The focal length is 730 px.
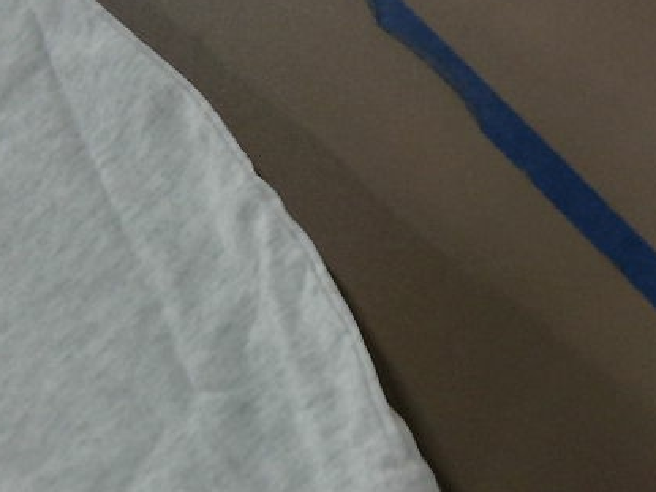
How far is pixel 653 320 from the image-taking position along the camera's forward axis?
184 millimetres

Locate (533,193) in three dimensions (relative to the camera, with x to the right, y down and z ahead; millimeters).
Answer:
(54, -14, 190)

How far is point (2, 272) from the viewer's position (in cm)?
21.1

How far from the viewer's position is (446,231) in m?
0.19

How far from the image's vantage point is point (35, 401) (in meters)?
0.21

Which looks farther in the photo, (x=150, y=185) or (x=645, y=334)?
(x=150, y=185)

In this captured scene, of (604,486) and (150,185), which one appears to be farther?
(150,185)

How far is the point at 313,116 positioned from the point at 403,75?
27mm

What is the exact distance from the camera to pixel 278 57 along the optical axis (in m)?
0.20

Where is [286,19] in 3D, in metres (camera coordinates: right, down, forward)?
(-0.012, -0.064, 0.203)

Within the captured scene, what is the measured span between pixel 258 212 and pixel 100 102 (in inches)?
2.22

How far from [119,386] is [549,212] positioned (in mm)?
125

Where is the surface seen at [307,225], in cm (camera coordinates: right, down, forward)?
(-0.6, -0.6, 19.9)

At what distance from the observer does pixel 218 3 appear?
207mm

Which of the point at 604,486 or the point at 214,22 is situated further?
the point at 214,22

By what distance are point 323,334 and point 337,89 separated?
0.07m

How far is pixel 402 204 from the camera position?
19.5 centimetres

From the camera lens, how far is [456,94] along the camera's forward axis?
195mm

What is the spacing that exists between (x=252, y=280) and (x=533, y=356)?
0.08 m

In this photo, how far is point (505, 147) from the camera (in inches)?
7.56

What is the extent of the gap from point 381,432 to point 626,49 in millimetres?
117
